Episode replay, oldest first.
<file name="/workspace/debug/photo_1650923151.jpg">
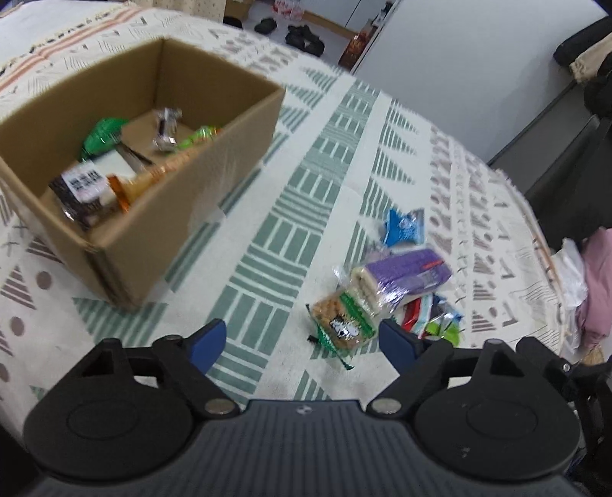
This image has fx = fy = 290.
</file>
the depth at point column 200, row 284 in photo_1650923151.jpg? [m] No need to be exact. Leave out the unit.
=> 0.20
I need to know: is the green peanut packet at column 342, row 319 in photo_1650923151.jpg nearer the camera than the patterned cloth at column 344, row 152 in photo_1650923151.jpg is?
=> yes
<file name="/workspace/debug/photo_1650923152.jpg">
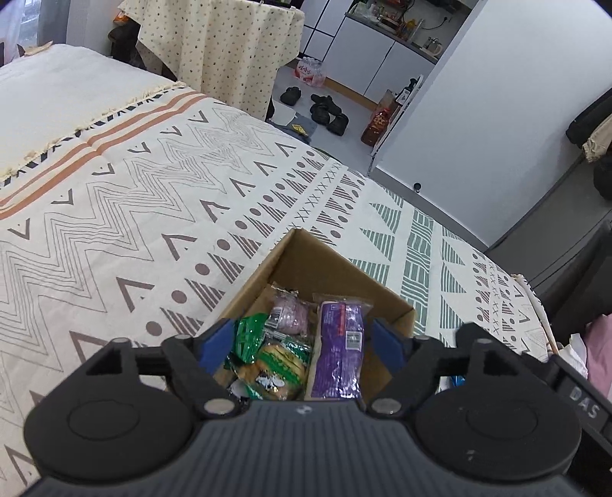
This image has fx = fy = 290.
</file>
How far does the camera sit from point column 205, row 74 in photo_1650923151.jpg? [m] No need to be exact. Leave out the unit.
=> 0.22
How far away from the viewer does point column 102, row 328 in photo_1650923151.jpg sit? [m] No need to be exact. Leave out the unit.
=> 0.16
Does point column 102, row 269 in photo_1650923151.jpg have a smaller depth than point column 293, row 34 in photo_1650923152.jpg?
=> yes
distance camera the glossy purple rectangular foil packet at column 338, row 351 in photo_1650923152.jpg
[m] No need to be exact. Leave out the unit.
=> 0.24
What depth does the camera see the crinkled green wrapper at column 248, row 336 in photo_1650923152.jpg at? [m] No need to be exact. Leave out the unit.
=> 0.24
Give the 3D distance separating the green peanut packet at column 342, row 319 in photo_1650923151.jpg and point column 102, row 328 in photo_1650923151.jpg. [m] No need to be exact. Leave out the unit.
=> 0.18
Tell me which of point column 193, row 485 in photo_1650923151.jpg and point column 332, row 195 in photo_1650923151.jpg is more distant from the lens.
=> point column 332, row 195 in photo_1650923151.jpg
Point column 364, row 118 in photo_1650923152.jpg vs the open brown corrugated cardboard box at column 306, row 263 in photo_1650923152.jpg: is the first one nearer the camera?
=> no
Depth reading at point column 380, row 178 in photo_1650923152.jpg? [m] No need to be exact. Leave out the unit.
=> 1.52
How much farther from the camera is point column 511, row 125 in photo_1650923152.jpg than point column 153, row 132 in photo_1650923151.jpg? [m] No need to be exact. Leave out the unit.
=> 0.79
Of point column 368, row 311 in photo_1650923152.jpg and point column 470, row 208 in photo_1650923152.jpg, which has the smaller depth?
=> point column 368, row 311 in photo_1650923152.jpg
